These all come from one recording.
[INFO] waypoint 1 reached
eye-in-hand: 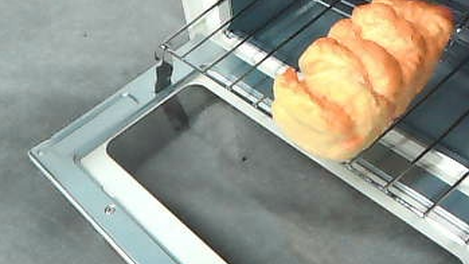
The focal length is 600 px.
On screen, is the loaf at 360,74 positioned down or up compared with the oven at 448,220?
up
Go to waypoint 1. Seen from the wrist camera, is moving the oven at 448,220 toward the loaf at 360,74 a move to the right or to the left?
left
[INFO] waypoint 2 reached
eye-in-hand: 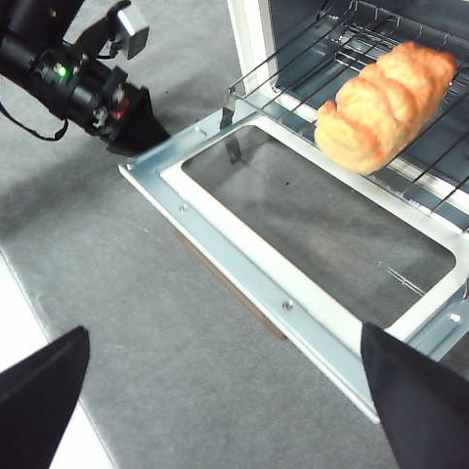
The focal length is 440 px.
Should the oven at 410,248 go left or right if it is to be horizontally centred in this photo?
left
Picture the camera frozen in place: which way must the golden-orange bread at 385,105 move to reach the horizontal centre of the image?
left
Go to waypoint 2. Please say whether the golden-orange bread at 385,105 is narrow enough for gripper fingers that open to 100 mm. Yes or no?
yes
